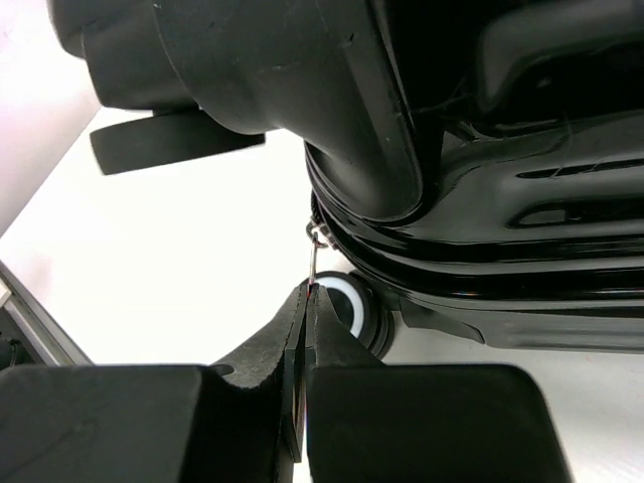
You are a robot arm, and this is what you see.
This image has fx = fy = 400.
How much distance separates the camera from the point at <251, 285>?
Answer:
Roughly 32.5 cm from the viewpoint.
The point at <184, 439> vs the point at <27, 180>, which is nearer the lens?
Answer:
Closer: the point at <184, 439>
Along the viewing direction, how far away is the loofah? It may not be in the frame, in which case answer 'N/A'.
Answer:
N/A
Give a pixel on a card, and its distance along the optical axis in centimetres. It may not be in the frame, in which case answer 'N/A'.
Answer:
N/A
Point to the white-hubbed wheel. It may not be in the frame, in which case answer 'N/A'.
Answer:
<349, 302>
